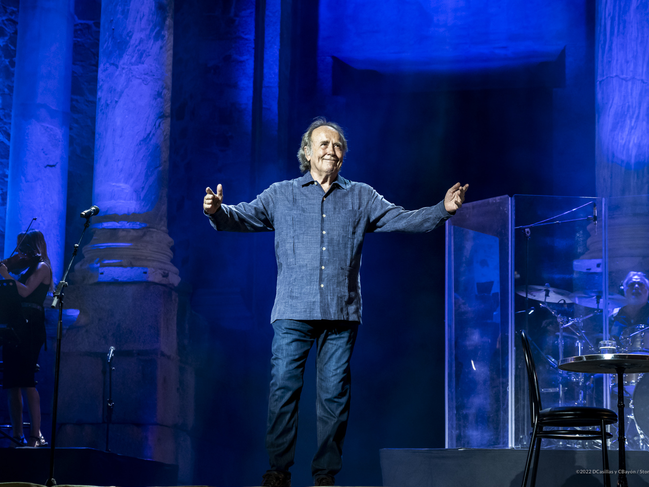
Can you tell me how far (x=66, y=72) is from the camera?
1598 centimetres

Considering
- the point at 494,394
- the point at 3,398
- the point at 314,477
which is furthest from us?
the point at 3,398

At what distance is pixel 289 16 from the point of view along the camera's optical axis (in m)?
17.6

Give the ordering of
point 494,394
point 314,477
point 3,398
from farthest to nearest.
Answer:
point 3,398 → point 494,394 → point 314,477

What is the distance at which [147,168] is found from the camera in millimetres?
13097

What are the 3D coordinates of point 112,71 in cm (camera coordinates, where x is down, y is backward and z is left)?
(-146, -1334, 181)

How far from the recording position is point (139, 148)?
43.0 feet

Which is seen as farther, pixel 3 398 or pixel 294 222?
pixel 3 398

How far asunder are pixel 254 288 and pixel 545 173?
340cm

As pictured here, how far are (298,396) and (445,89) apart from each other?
11449 mm

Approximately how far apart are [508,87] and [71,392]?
7.13m

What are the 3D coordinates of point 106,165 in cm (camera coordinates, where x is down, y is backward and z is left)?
(-65, -1307, 182)

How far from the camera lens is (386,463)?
9701mm

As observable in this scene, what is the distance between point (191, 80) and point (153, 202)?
3.73 meters

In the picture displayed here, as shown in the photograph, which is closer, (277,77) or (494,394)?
(494,394)

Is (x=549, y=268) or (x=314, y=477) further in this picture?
(x=549, y=268)

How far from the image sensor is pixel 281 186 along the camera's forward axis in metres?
6.86

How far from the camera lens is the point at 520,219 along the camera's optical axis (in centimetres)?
1169

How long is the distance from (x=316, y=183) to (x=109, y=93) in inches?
268

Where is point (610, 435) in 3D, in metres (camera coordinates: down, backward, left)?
(0.93, -7.57, -1.39)

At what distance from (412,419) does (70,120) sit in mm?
4898

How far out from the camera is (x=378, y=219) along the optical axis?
269 inches

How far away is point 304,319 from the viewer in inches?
248
